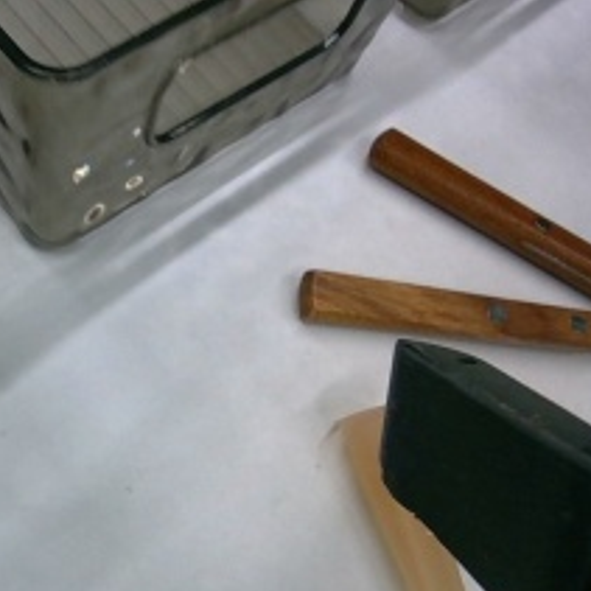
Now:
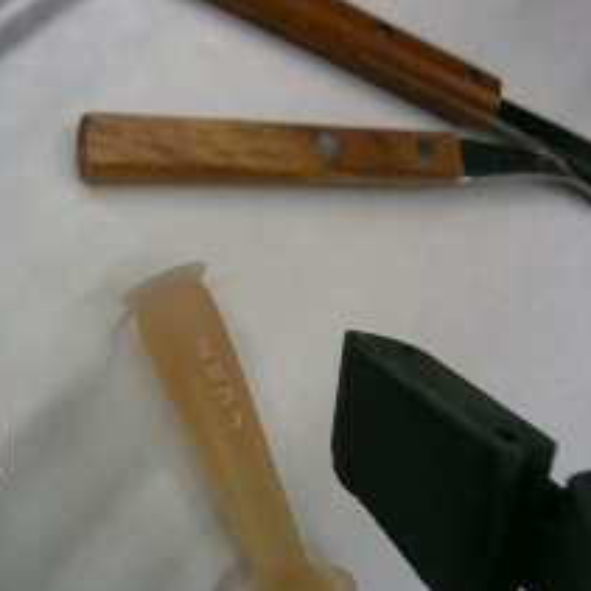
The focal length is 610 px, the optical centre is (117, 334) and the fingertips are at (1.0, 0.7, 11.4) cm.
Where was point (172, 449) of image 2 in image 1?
[369, 542]
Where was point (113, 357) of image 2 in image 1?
[321, 462]
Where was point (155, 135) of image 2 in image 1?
[365, 293]
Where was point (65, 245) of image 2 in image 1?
[286, 368]
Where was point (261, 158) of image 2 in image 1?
[446, 319]
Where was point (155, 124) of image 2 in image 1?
[364, 284]
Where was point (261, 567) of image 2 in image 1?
out of view
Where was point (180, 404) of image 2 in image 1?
[380, 508]
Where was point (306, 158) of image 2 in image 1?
[481, 322]
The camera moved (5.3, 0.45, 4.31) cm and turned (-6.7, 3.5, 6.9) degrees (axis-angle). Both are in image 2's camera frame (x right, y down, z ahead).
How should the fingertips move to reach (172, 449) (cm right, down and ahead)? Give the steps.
In image 1: (369, 542)
Lens distortion: small
Without the rotation = (369, 542) rotated by (6.7, -3.5, -6.9) degrees = (338, 434)
Parallax in x = 338 - 172 = 166 px
Pixels from centre = 338 - 117 = 221 px
Depth = (focal length * move right - pixels from centre * move ahead) / parallax = (610 * 5.3 - 221 * 4.31) / 166 = (3233 - 952.51) / 166 = 2280.49 / 166 = 13.7 cm
Right of the camera = (x - centre x) * depth / focal length = (172 - 117) * 13.7 / 610 = 1.2 cm
Down from the camera = (y - centre y) * depth / focal length = (449 - 334) * 13.7 / 610 = 2.6 cm
From the fingertips = (right, down, depth) - fingertips = (1.2, 2.6, 13.7) - (1.0, 0.7, 11.4) = (0.2, 1.9, 2.3) cm
Between the fingers? no
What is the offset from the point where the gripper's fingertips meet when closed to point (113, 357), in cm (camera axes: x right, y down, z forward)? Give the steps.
In image 1: (321, 462)
Lens distortion: small
Without the rotation = (321, 462) rotated by (6.7, -3.5, -6.9) degrees = (287, 365)
Parallax in x = 287 - 113 = 174 px
Pixels from centre = 287 - 117 = 170 px
Depth = (focal length * move right - pixels from centre * move ahead) / parallax = (610 * 5.3 - 170 * 4.31) / 174 = (3233 - 732.7) / 174 = 2500.3 / 174 = 14.4 cm
Right of the camera = (x - centre x) * depth / focal length = (113 - 117) * 14.4 / 610 = -0.1 cm
Down from the camera = (y - centre y) * depth / focal length = (357 - 334) * 14.4 / 610 = 0.5 cm
From the fingertips = (right, down, depth) - fingertips = (-0.1, 0.5, 14.4) - (1.0, 0.7, 11.4) = (-1.1, -0.2, 3.0) cm
Between the fingers? no
